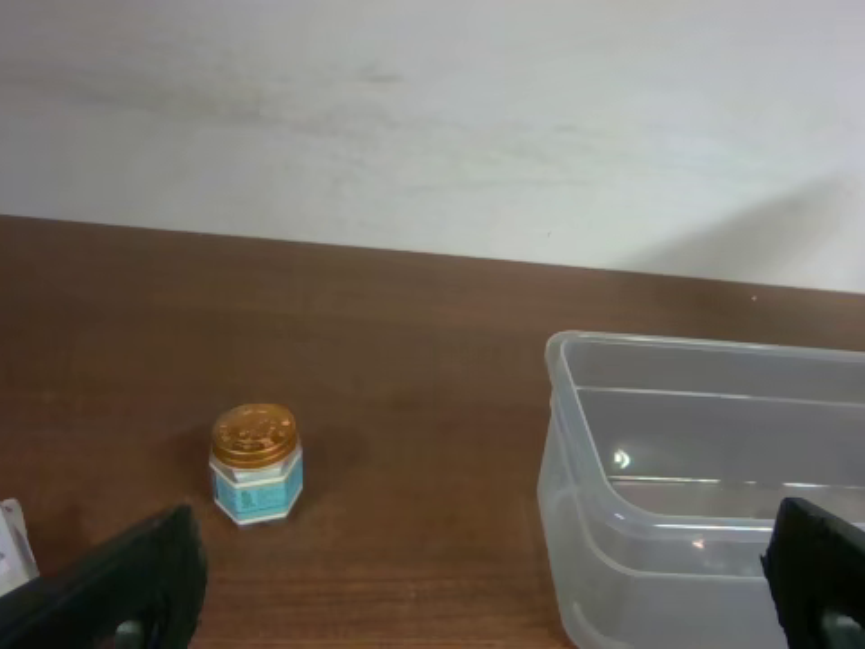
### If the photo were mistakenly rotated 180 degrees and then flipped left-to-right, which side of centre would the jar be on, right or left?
left

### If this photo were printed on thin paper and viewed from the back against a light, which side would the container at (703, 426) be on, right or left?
left

